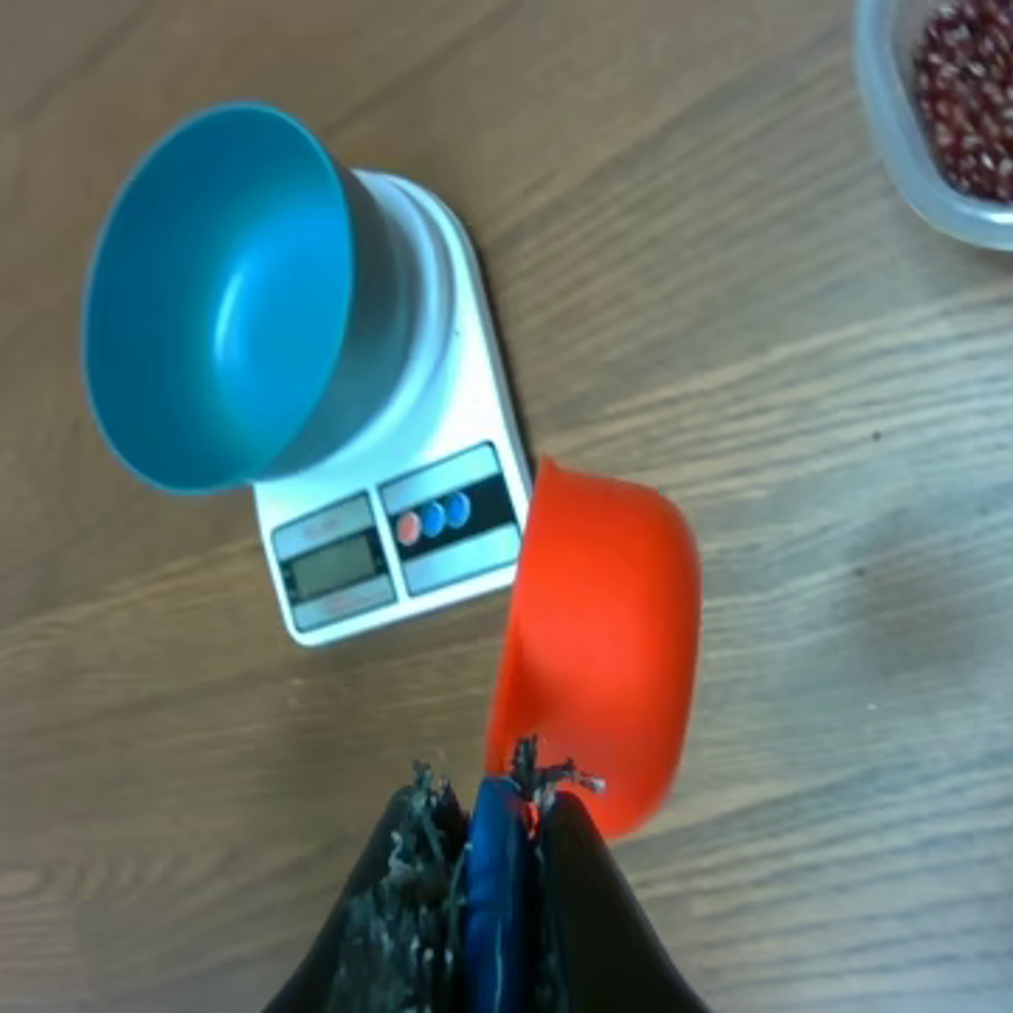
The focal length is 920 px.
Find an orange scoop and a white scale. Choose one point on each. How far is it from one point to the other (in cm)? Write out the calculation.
Orange scoop: pixel (600, 637), depth ≈ 13.3 cm
White scale: pixel (395, 519), depth ≈ 42.9 cm
Offset across the image ≈ 7.0 cm
Depth offset = 42.9 − 13.3 = 29.6 cm
Straight-line distance = √(offset across the image² + depth offset²) = √(7.0² + 29.6²) = 30.4 cm
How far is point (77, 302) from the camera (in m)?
0.609
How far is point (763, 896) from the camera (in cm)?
34.7
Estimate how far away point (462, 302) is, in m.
0.414
